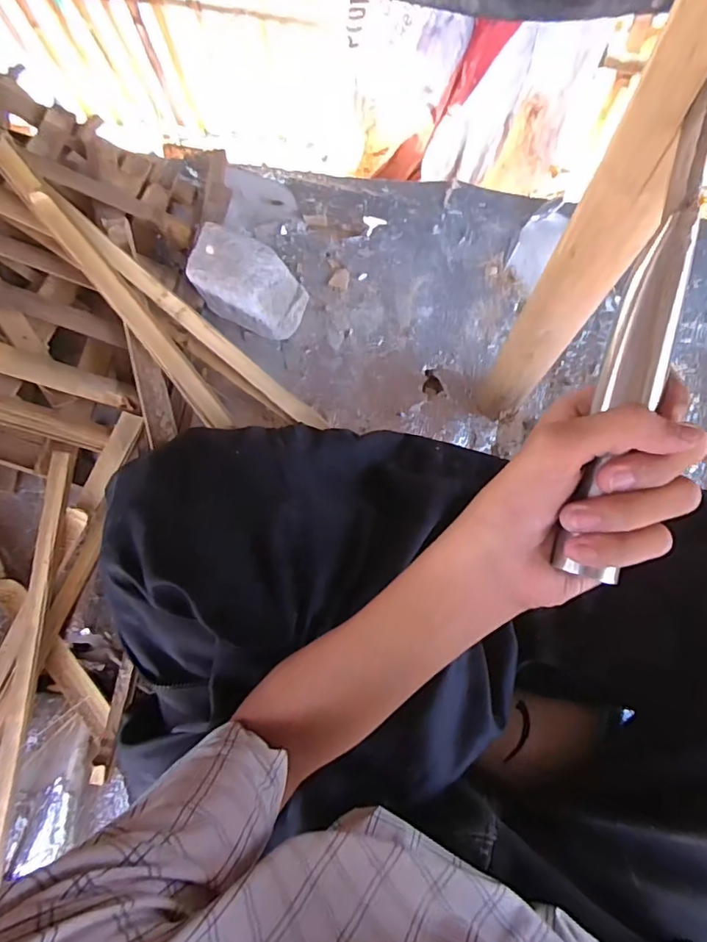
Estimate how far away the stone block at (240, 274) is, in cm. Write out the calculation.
Edges: (189, 255), (305, 309)
Real span: about 17.5 cm
Span in the image = sqrt((305 - 189)^2 + (309 - 255)^2) = 128 px
Focal length: about 510 px
Distance = focal length * real span / span in the image = 510 * 17.5 / 128 = 69.7 cm
